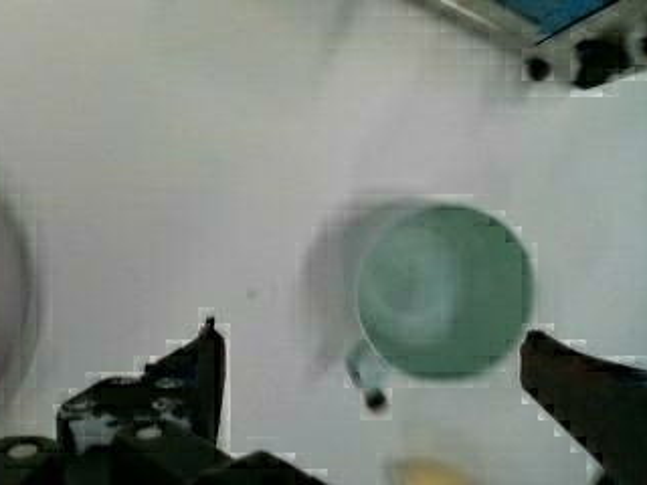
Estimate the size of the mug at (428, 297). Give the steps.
True size ≈ 12.4 cm
Endpoints: (349, 299), (531, 295)
Apparent size = √((531 - 349)² + (299 - 295)²) = 182 px
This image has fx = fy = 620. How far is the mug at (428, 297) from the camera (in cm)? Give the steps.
Depth = focal length × true size / apparent size = 620 × 12.4 / 182 = 42.2 cm
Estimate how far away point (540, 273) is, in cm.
44.9
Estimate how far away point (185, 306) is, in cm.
44.9
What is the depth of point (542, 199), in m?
0.45
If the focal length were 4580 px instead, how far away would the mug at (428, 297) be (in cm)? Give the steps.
Depth = focal length × true size / apparent size = 4580 × 12.4 / 182 = 312.0 cm
